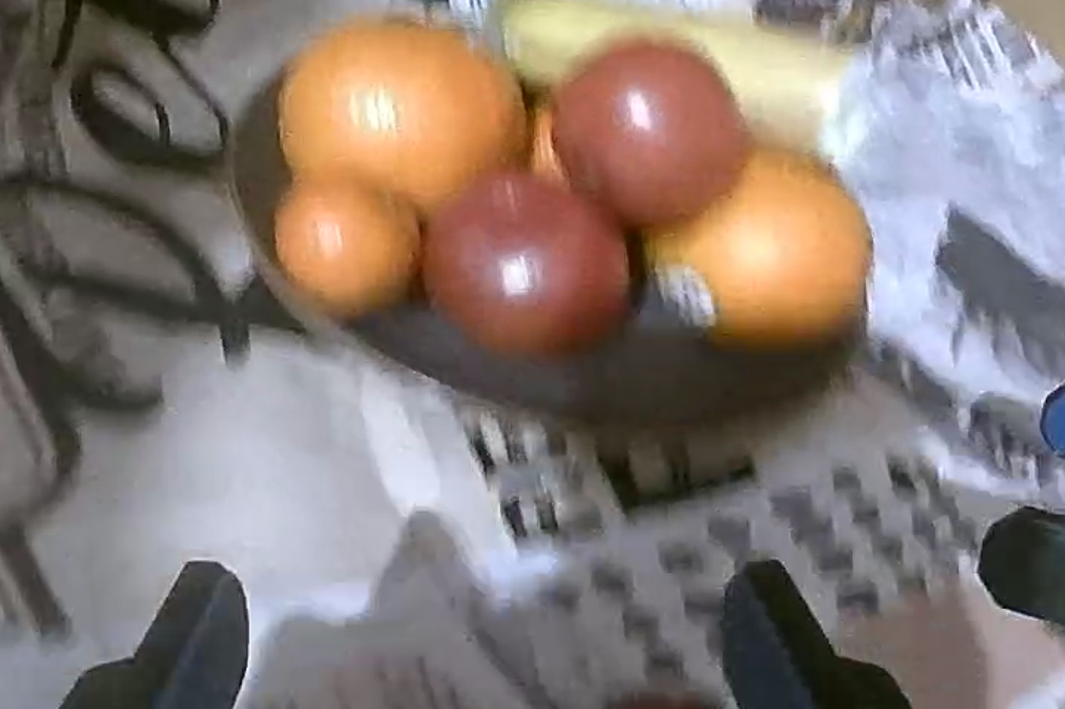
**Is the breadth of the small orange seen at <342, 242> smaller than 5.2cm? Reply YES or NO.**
YES

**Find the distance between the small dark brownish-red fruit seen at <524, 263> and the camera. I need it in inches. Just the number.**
7.9

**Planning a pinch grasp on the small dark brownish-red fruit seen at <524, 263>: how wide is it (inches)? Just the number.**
1.9

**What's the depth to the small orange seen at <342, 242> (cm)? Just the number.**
19.8

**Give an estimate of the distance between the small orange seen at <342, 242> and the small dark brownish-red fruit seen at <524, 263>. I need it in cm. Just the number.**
4.0

